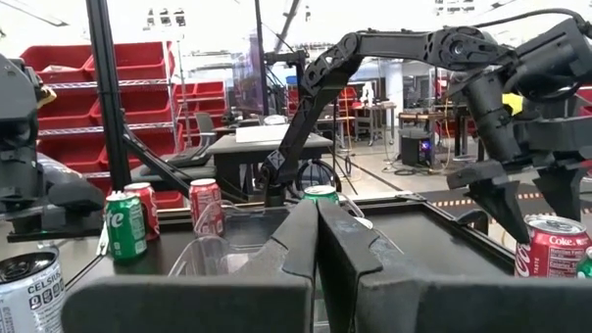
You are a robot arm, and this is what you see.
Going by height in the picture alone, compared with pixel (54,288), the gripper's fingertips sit higher.
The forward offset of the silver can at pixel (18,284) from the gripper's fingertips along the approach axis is 3.9 in.
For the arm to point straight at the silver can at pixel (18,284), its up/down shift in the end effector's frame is 4.9 in down.
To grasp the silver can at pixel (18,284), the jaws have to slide left.
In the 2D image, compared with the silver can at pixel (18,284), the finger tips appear higher.
